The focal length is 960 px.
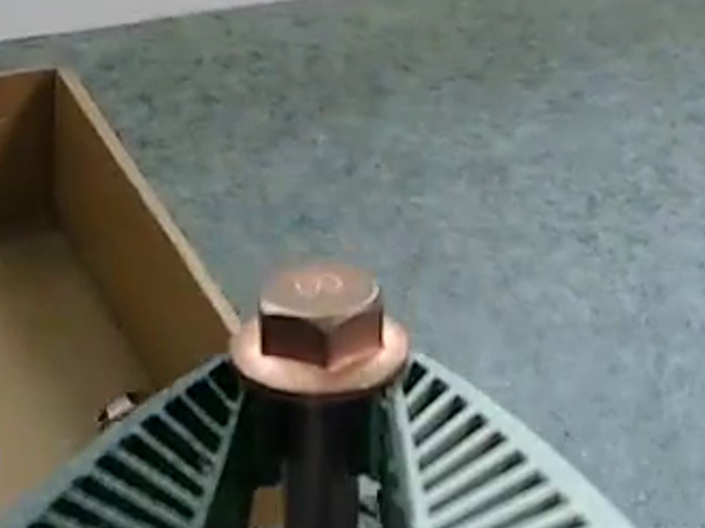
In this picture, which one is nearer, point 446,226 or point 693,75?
point 446,226

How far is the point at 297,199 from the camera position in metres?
0.412

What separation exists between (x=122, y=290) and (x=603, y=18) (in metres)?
0.400

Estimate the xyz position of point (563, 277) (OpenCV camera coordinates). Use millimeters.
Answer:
(89, 6, 405)

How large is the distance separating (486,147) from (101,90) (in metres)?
0.186

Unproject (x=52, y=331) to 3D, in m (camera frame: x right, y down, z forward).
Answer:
(-0.103, 0.023, 0.332)

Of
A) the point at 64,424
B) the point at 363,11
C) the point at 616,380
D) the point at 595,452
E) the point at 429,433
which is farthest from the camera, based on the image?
the point at 363,11

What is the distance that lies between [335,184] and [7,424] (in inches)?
7.10

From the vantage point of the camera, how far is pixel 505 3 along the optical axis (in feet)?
1.946

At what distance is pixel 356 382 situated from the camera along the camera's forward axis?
0.363 feet

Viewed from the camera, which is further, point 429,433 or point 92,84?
point 92,84

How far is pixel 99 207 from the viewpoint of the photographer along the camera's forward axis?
32.6cm

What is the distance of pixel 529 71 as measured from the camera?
0.535 metres

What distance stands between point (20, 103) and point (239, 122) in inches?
5.13

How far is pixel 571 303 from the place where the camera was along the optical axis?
1.289 ft

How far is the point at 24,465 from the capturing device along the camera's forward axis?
0.293 m

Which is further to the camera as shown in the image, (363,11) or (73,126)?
(363,11)

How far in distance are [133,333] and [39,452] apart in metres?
0.051

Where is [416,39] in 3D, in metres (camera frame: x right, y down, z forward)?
(0.036, -0.127, 0.537)

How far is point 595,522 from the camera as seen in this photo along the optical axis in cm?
9.1

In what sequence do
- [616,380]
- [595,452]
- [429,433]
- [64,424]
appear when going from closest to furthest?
[429,433]
[64,424]
[595,452]
[616,380]

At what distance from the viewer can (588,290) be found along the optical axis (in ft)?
1.320
